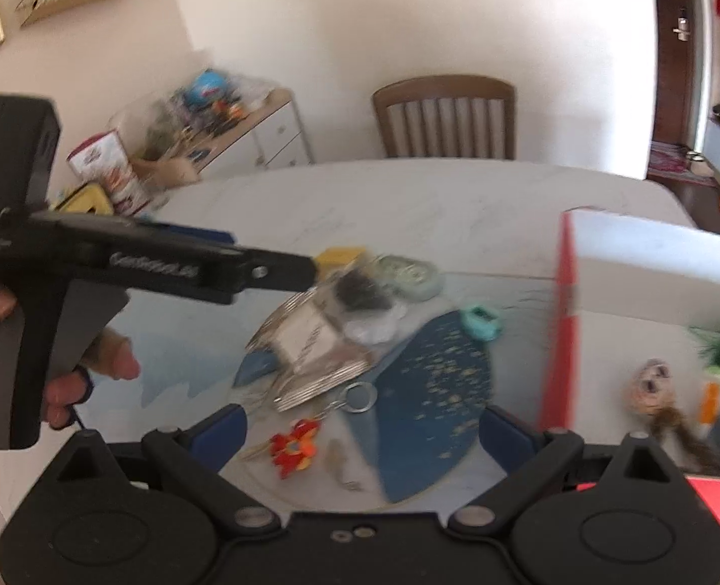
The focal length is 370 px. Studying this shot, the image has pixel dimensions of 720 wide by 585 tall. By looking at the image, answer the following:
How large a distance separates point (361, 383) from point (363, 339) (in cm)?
4.2

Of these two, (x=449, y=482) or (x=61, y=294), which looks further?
(x=449, y=482)

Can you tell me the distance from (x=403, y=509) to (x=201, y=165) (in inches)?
35.17

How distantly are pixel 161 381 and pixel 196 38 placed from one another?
1378 millimetres

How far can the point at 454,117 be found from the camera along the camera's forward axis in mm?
1096

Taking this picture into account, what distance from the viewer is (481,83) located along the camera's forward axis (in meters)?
0.961

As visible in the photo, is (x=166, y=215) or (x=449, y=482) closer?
(x=449, y=482)

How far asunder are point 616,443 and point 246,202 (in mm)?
653

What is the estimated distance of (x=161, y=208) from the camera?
770 millimetres

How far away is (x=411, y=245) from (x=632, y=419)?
312 millimetres

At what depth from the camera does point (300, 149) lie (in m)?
1.323

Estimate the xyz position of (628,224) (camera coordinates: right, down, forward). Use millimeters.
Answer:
(218, -61, 245)

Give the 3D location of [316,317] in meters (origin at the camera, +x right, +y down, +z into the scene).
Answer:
(-0.039, 0.022, 0.336)

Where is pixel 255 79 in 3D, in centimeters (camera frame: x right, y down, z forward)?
(-38.5, -79.0, 118.5)

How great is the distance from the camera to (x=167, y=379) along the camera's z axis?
0.374 metres

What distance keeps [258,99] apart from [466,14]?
0.751 m

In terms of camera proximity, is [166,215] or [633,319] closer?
[633,319]

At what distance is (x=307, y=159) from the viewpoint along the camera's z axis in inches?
54.12

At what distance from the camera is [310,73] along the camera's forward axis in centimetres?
115.6

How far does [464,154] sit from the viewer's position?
116.6cm

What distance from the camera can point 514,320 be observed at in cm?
33.4

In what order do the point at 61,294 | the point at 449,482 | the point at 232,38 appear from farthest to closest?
the point at 232,38 → the point at 449,482 → the point at 61,294

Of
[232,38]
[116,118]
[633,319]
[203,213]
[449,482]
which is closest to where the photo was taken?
[449,482]
